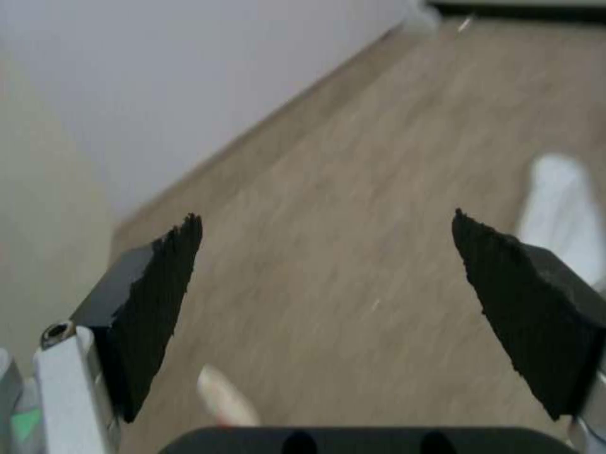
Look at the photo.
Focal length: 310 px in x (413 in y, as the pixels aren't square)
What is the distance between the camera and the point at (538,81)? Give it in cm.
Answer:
79.1 centimetres or so.
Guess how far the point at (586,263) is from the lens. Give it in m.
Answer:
Somewhere near 0.415 metres.
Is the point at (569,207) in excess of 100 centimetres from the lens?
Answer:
no
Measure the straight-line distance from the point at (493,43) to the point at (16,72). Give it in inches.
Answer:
~47.3 inches
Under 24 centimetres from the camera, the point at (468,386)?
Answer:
no
